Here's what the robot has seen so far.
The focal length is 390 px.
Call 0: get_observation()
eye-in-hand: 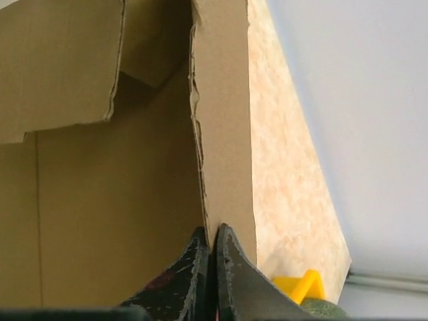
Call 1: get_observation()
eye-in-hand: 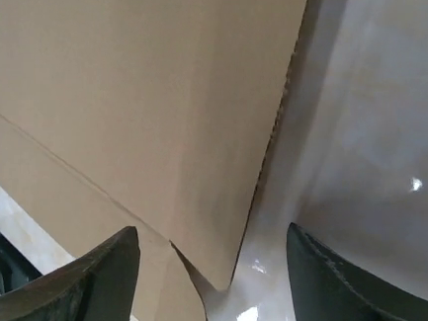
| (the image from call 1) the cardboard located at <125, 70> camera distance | 7.9 inches |
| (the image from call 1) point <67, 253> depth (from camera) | 11.5 inches |
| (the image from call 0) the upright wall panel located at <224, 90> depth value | 6.0 inches |
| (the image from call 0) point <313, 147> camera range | 26.1 inches |
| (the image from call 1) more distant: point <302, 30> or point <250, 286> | point <250, 286> |
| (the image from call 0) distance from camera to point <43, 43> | 6.2 inches |
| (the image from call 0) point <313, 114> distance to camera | 25.5 inches |
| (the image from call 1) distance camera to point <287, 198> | 5.9 inches |
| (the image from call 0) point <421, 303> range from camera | 28.4 inches |
